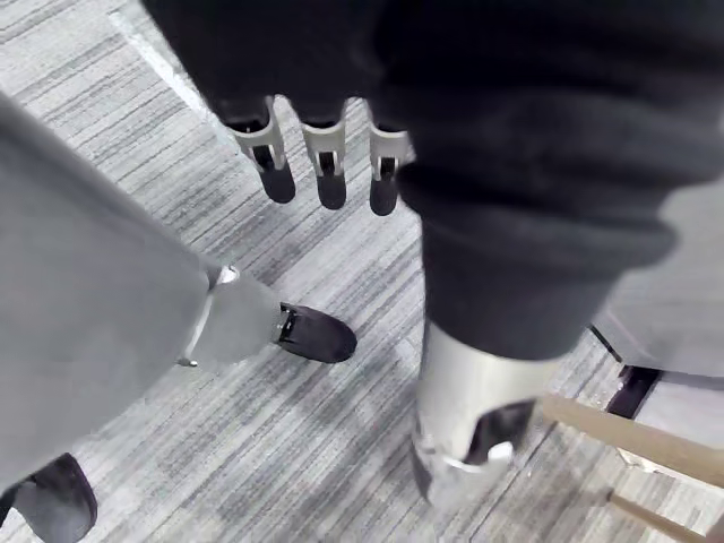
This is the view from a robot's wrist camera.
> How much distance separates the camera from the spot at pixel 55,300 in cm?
Approx. 8.4 cm.
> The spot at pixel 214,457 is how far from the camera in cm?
Approx. 47.8 cm.
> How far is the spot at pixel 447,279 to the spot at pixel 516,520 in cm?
Approx. 62.2 cm.
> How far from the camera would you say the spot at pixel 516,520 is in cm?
Approx. 53.5 cm.
